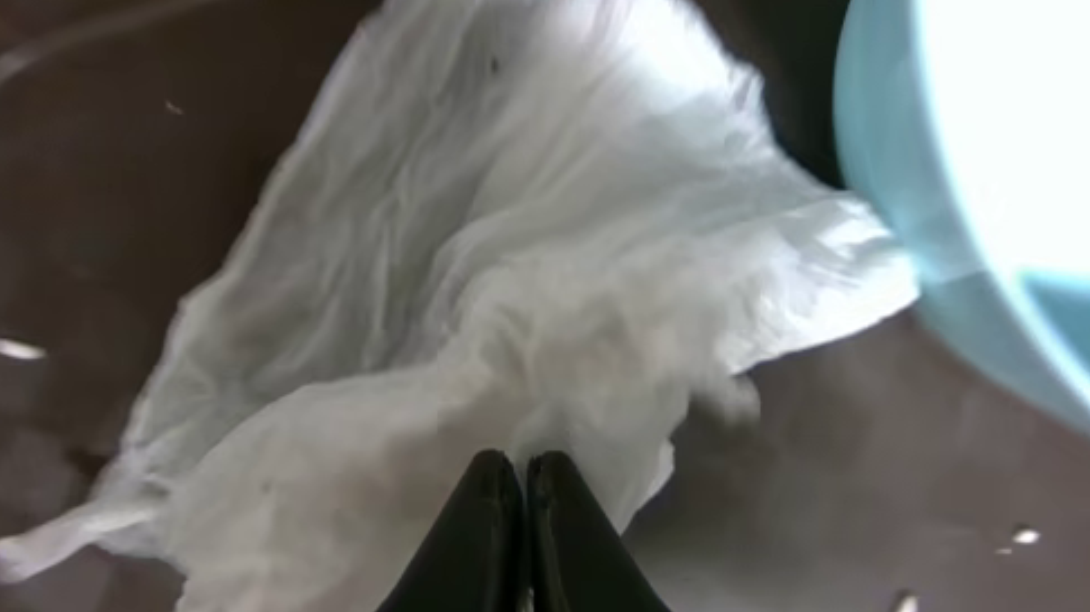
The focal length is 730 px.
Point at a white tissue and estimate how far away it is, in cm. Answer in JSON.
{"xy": [541, 243], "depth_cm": 11.2}
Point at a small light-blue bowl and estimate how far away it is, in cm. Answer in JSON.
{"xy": [1030, 77], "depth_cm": 12.0}
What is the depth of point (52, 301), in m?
0.119
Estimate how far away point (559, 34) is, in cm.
11.9
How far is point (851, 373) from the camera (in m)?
0.121
